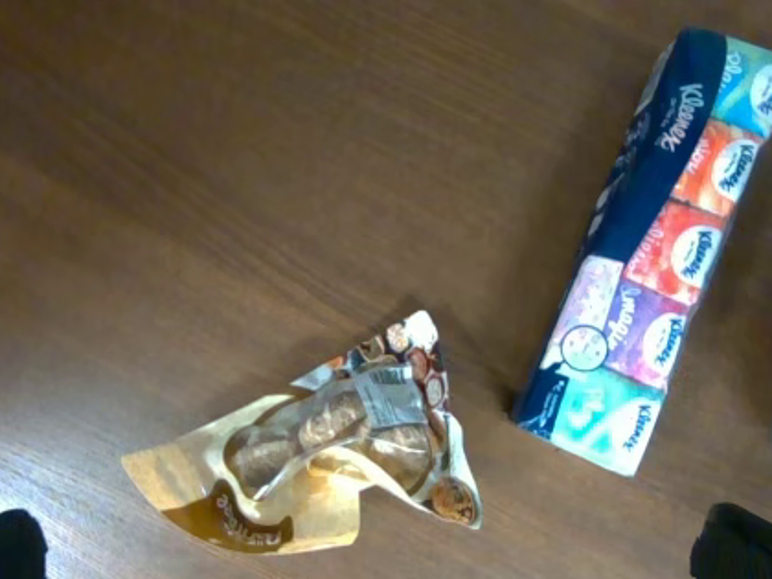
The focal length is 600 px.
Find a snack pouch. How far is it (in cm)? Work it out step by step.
Location: (258, 478)
Endpoints: (205, 539), (452, 417)
Size in pixels = √((452 - 205)² + (539 - 417)²) = 275 px
Physical size ≈ 16.3 cm
Distance from the camera = focal length × physical size / size in pixels = 600 × 16.3 / 275 = 35.6 cm
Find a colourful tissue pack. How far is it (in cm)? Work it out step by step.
Location: (719, 85)
Endpoints: (570, 451), (737, 41)
Size in pixels = √((737 - 570)² + (451 - 41)²) = 443 px
Physical size ≈ 26.4 cm
Distance from the camera = focal length × physical size / size in pixels = 600 × 26.4 / 443 = 35.8 cm
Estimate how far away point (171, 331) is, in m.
0.414
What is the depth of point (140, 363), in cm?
41.3
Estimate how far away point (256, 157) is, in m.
0.419
